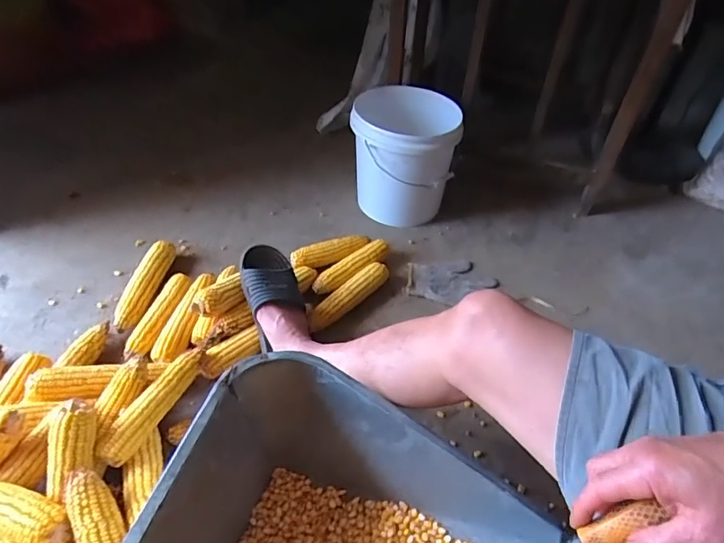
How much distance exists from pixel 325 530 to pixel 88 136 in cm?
216.0

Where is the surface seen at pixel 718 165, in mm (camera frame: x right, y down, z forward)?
(1016, -303, 1230)

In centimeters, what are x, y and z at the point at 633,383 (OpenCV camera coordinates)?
(25.4, 10.4, 41.1)

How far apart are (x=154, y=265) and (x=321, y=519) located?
662mm

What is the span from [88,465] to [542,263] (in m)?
1.005

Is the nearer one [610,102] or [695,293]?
[695,293]

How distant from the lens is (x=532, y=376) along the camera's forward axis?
46.5 cm

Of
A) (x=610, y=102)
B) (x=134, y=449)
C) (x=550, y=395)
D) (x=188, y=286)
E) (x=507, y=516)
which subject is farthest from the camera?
(x=610, y=102)

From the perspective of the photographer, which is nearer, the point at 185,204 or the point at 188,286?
the point at 188,286

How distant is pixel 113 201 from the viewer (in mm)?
1391

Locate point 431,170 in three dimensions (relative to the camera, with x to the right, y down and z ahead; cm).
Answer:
(17.3, -24.8, 113.0)

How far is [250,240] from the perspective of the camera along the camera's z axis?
127.6 cm

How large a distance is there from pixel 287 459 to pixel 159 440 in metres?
0.216

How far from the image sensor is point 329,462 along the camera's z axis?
2.318 ft

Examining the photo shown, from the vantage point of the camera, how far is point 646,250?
1220 mm

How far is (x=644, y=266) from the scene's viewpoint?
3.821ft

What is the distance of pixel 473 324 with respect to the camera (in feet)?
1.657

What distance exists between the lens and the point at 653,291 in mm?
1090

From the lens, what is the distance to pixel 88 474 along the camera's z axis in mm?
639

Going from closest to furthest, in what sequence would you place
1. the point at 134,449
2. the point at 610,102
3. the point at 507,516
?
the point at 507,516 < the point at 134,449 < the point at 610,102

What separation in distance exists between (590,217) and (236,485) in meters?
1.149

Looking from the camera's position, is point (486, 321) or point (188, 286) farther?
point (188, 286)

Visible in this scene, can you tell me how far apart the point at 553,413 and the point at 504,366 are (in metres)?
0.066
